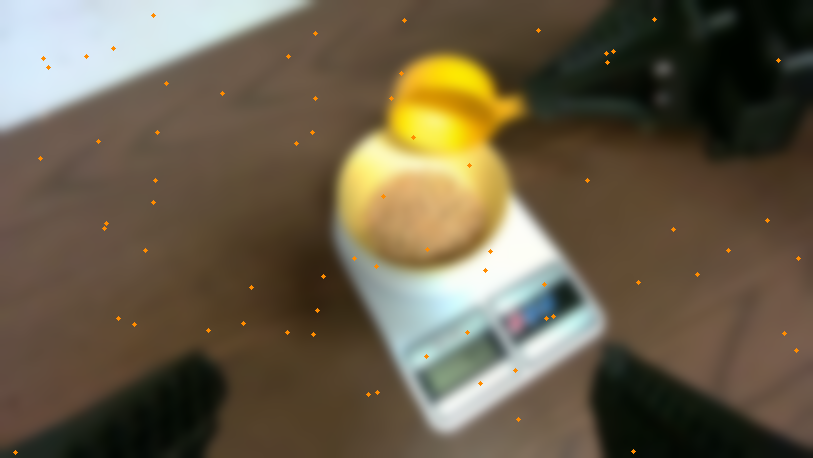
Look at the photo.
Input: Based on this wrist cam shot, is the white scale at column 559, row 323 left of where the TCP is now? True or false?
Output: false
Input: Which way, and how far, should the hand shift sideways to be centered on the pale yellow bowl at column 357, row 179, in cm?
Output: 3.9 cm left
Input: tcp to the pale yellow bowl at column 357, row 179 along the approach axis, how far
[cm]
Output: 22.5 cm
